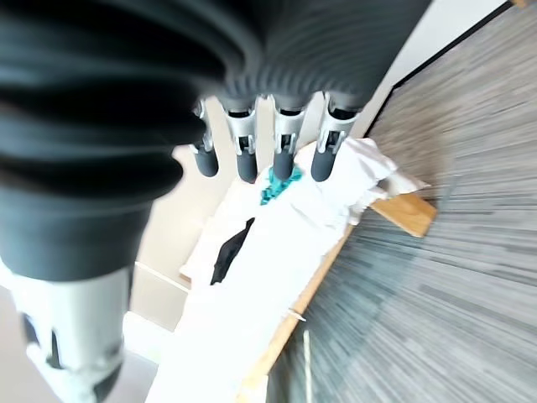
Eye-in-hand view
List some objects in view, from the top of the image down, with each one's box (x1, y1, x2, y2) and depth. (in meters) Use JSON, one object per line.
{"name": "white sheet", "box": [146, 139, 397, 403], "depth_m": 0.925}
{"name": "teal scrunchie", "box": [261, 165, 303, 206], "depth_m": 1.042}
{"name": "wooden bed frame", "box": [237, 193, 436, 403], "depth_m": 1.024}
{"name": "black cloth", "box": [211, 217, 255, 285], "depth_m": 1.056}

